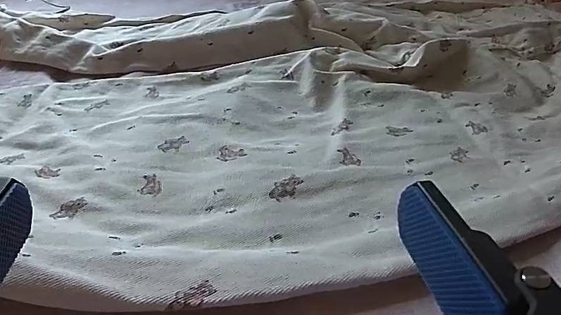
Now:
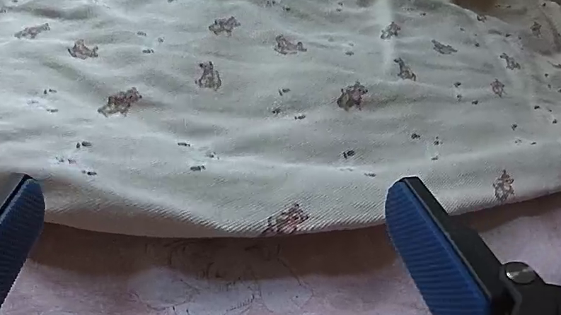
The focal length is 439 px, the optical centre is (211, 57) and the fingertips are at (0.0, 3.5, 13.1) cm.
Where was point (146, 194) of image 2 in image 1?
[67, 271]
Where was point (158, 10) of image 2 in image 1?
[116, 137]
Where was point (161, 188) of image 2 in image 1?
[83, 268]
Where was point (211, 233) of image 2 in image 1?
[124, 306]
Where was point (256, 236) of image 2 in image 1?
[164, 308]
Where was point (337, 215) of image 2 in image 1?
[246, 287]
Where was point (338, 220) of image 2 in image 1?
[247, 292]
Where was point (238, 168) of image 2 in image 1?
[157, 253]
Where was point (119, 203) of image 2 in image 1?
[43, 278]
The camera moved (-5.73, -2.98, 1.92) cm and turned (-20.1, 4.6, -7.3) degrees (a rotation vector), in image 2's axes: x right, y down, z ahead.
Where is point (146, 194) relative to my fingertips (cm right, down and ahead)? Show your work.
In image 1: (67, 271)
Lens distortion: too large to triangulate
Depth ≈ 15.9 cm
Right of the camera ≈ -2.5 cm
Down from the camera ≈ 5.2 cm
From the fingertips = (right, down, depth) - fingertips = (-2.5, 5.2, 15.9) - (0.0, 3.5, 13.1) = (-2.5, 1.7, 2.8) cm
Would the fingertips close on that exact spot? no
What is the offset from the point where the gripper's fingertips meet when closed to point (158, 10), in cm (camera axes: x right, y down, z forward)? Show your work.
In image 1: (116, 137)
Lens distortion: small
With the camera's turn undone = (116, 137) rotated by (20.1, -4.6, 7.3) degrees = (78, -34)
Shift in x = 78 - 158 = -80 px
Pixels from centre = 78 - 211 = -133 px
Depth = (focal length × move right - pixels from centre × move ahead) / shift = (439 × (-5.73) - (-133) × 1.92) / (-80) = (-2515.47 - (-255.36)) / (-80) = -2260.11 / (-80) = 28.3 cm
Right of the camera = (x - centre x) × depth / focal length = (158 - 211) × 28.3 / 439 = -3.4 cm
Down from the camera = (y - centre y) × depth / focal length = (10 - 57) × 28.3 / 439 = -3.0 cm
From the fingertips = (right, down, depth) - fingertips = (-3.4, -3.0, 28.3) - (0.0, 3.5, 13.1) = (-3.4, -6.5, 15.2) cm
Would the fingertips close on that exact spot? no
